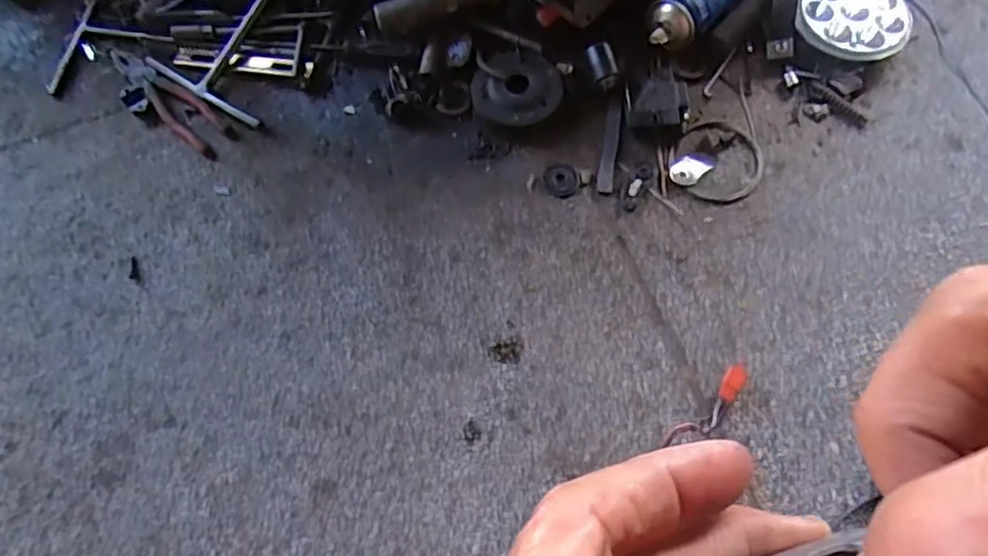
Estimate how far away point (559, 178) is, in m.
0.721
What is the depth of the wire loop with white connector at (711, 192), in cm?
72.3
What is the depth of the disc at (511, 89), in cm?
75.3
